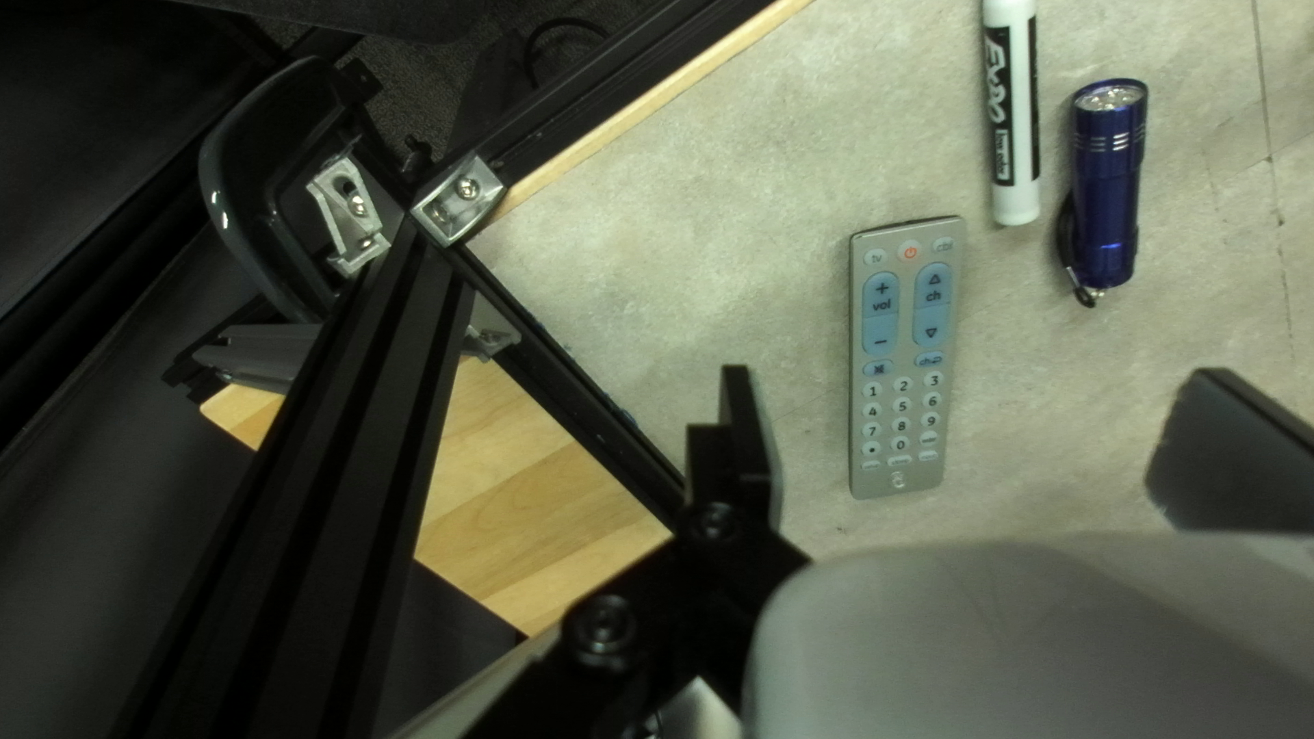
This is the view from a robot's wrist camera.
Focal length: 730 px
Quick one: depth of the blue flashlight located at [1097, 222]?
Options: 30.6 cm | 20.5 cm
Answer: 30.6 cm
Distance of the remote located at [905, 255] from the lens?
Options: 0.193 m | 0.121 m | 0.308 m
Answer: 0.308 m
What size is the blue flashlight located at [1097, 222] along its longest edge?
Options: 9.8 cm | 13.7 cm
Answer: 9.8 cm
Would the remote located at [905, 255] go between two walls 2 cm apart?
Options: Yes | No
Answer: No
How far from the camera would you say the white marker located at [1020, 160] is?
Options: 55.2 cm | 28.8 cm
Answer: 28.8 cm
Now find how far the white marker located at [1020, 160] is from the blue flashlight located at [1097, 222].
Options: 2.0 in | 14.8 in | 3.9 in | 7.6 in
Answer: 2.0 in
